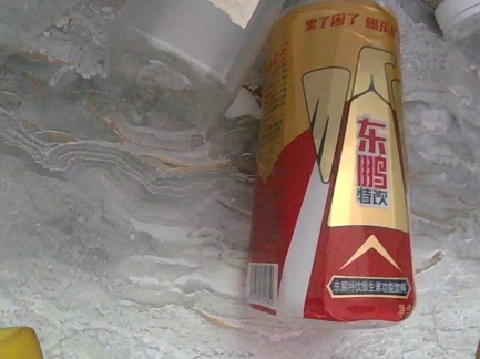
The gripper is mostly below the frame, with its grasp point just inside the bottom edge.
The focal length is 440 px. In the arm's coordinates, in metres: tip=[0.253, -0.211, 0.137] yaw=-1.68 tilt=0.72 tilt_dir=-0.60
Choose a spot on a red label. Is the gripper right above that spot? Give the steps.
Red label: pixel (335, 142)
Spot straight below the gripper: (157, 303)
Error right in the picture: about 0.057 m
Error up in the picture: about 0.067 m
Picture right, in the arm's axes = (cos(yaw), sin(yaw)) = (cos(-1.68), sin(-1.68)) = (-0.109, -0.994)
Picture up, in the arm's axes = (-sin(yaw), cos(yaw)) = (0.994, -0.109)
Move = error right * picture right + error up * picture up = 0.057 * (-0.109, -0.994) + 0.067 * (0.994, -0.109) = (0.060, -0.064) m
Goal = tip + move = (0.253, -0.211) + (0.060, -0.064) = (0.313, -0.275) m
Distance to move = sqrt(0.060^2 + (-0.064)^2) = 0.088 m
Lined up (within 0.02 m)? 0.088 >= 0.02, so no
